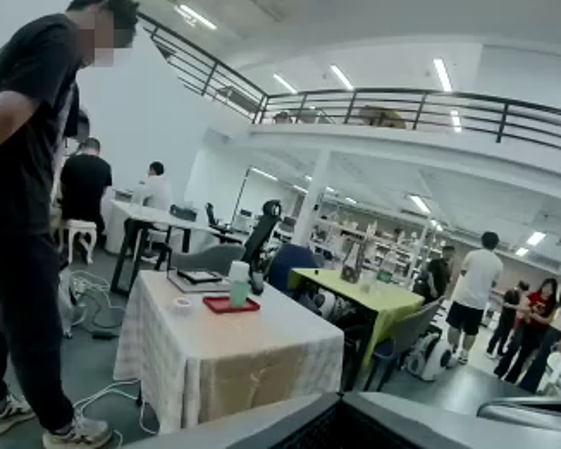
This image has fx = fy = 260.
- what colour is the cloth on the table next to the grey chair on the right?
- yellow-green
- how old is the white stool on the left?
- Can't tell the stool's age from a photo.
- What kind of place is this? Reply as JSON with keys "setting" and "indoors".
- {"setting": "open workshop or lab space with a mezzanine", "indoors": true}
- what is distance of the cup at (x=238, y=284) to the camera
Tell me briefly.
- Depth: 0.9 meters.
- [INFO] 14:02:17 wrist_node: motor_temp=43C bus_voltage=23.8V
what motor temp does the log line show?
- 43 C
